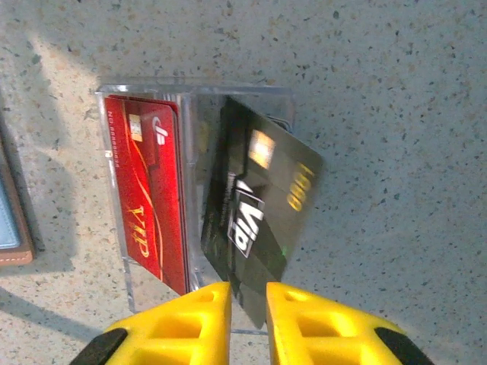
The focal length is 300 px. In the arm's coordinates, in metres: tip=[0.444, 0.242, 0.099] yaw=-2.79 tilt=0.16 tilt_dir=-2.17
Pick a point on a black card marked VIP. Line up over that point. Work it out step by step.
Black card marked VIP: pixel (259, 198)
Where the gripper would land: (237, 240)
Error right in the picture ≈ 0.008 m
Error up in the picture ≈ 0.022 m
Picture right, in the arm's axes = (cos(yaw), sin(yaw)) = (cos(-2.79), sin(-2.79)) = (-0.939, -0.344)
Picture up, in the arm's axes = (-sin(yaw), cos(yaw)) = (0.344, -0.939)
Move = error right · picture right + error up · picture up = 0.008 · (-0.939, -0.344) + 0.022 · (0.344, -0.939) = (0.000, -0.023) m
Target = tip + move = (0.444, 0.242) + (0.000, -0.023) = (0.444, 0.219) m
Length of the move = √(0.000² + (-0.023)²) = 0.023 m
Already lined up (within 0.02 m)? 0.023 ≥ 0.02, so no
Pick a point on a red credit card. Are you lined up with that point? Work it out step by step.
Red credit card: pixel (148, 191)
Where the gripper would land: (237, 240)
Error right in the picture ≈ -0.036 m
Error up in the picture ≈ 0.018 m
Picture right, in the arm's axes = (cos(yaw), sin(yaw)) = (cos(-2.79), sin(-2.79)) = (-0.939, -0.344)
Picture up, in the arm's axes = (-sin(yaw), cos(yaw)) = (0.344, -0.939)
Move = error right · picture right + error up · picture up = -0.036 · (-0.939, -0.344) + 0.018 · (0.344, -0.939) = (0.040, -0.005) m
Target = tip + move = (0.444, 0.242) + (0.040, -0.005) = (0.484, 0.237) m
Length of the move = √(0.040² + (-0.005)²) = 0.040 m
Lined up (within 0.02 m)? 0.040 ≥ 0.02, so no
